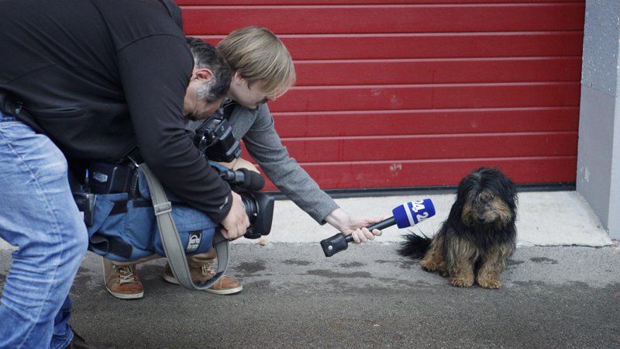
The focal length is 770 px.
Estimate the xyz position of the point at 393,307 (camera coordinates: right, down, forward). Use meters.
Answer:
(0.45, 0.72, 4.18)

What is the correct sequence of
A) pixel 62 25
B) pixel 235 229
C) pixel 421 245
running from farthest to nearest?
pixel 421 245 → pixel 235 229 → pixel 62 25

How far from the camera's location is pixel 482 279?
4.50 m

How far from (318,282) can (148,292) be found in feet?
3.23

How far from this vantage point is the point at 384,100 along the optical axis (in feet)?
18.6

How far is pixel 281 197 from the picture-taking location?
575 cm

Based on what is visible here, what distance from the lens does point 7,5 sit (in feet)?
8.39

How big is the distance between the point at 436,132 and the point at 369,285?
166 centimetres

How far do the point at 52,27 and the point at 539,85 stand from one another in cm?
408

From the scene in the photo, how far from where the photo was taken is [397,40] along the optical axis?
5551 millimetres

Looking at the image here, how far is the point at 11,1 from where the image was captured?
2.57 metres

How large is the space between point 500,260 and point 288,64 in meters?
2.00

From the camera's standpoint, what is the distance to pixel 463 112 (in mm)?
5715

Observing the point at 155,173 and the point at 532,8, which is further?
the point at 532,8

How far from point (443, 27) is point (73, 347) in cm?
353

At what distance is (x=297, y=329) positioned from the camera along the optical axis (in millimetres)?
3891

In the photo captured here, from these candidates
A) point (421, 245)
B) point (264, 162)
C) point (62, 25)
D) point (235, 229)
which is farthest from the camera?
point (421, 245)

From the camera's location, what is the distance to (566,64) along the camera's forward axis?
18.6 feet

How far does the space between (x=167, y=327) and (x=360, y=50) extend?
8.51ft

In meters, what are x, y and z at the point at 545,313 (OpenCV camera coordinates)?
(1.26, 0.75, 4.11)

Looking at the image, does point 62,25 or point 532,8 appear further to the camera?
point 532,8

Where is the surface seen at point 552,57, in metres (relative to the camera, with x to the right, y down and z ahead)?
(1.79, -0.87, 5.66)

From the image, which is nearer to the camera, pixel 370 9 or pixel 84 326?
pixel 84 326
